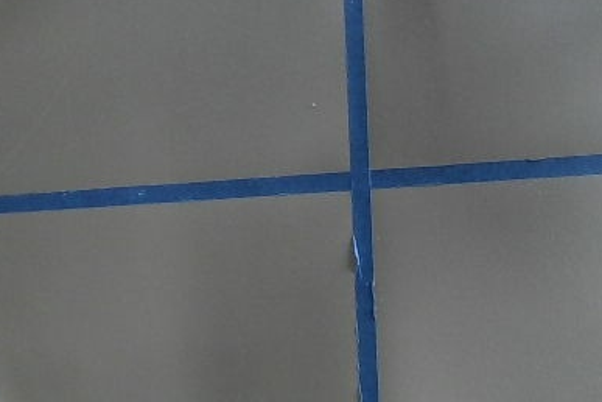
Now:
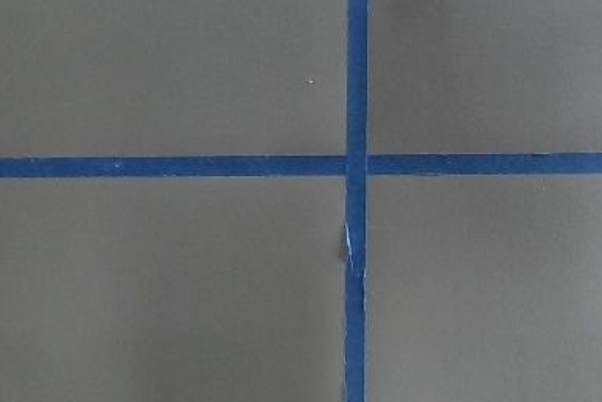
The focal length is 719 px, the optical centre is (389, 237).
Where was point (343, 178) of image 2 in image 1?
[348, 193]
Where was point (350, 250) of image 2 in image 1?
[358, 260]
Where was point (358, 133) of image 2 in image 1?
[361, 150]
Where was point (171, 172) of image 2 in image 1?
[190, 197]
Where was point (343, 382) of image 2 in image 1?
[357, 387]
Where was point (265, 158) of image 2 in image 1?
[275, 179]
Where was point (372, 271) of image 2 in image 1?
[380, 280]
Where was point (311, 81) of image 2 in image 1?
[315, 105]
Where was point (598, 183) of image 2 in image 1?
[592, 183]
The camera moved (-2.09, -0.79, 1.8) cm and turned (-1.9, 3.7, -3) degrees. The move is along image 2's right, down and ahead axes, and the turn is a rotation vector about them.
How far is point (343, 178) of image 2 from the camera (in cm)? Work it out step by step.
In image 1: (348, 193)
Lens distortion: small
Without the rotation = (348, 193) rotated by (1.9, -3.7, 3) degrees = (304, 165)
Shift in x = 304 - 343 = -39 px
Pixels from centre = 304 - 389 = -85 px
Depth = (focal length × move right - pixels from centre × move ahead) / shift = (719 × (-2.09) - (-85) × 1.8) / (-39) = (-1502.71 - (-153)) / (-39) = -1349.71 / (-39) = 34.6 cm
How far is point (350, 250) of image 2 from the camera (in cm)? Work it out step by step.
In image 1: (358, 260)
Lens distortion: small
Without the rotation = (358, 260) rotated by (1.9, -3.7, 3) degrees = (311, 233)
Shift in x = 311 - 350 = -39 px
Pixels from centre = 311 - 389 = -78 px
Depth = (focal length × move right - pixels from centre × move ahead) / shift = (719 × (-2.09) - (-78) × 1.8) / (-39) = (-1502.71 - (-140.4)) / (-39) = -1362.31 / (-39) = 34.9 cm
